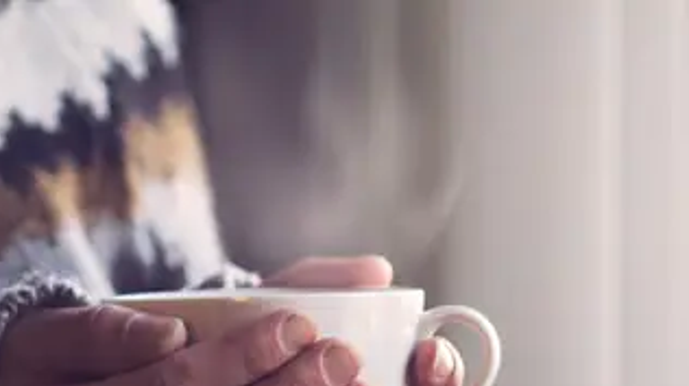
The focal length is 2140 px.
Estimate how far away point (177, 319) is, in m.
0.646
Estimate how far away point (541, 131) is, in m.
0.955
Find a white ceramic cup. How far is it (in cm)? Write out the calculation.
Position in the image: (341, 321)
Edges: (110, 299), (498, 365)
Size in the image = √((498 − 110)² + (365 − 299)²) = 394 px
Actual size ≈ 12.3 cm
Distance from the camera = focal length × actual size ÷ size in the image = 2140 × 12.3 ÷ 394 = 66.8 cm
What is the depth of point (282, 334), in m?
0.641
